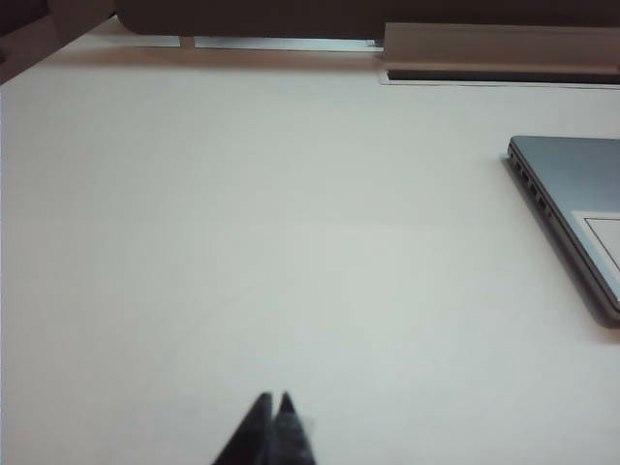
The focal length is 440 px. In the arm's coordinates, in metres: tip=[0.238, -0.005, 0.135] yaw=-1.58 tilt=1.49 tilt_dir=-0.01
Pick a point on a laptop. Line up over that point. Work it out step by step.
Laptop: at (581, 195)
Going straight down, the gripper lands: below the picture
Error right in the picture ≈ 0.218 m
Error up in the picture ≈ 0.256 m
Picture right, in the arm's axes = (cos(yaw), sin(yaw)) = (cos(-1.58), sin(-1.58)) = (-0.009, -1.000)
Picture up, in the arm's axes = (-sin(yaw), cos(yaw)) = (1.000, -0.009)
Move = error right × picture right + error up × picture up = 0.218 × (-0.009, -1.000) + 0.256 × (1.000, -0.009) = (0.254, -0.220) m
Goal = tip + move = (0.238, -0.005) + (0.254, -0.220) = (0.492, -0.225) m
Distance to move = √(0.254² + (-0.220)²) = 0.336 m
Lined up before the move (within 0.02 m)? 0.336 ≥ 0.02, so no
